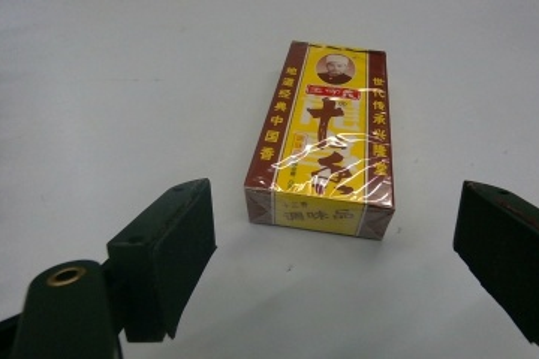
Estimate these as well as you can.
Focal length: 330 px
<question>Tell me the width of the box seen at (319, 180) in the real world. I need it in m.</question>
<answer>0.058 m</answer>
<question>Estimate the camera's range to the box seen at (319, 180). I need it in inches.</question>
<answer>5.1 in</answer>
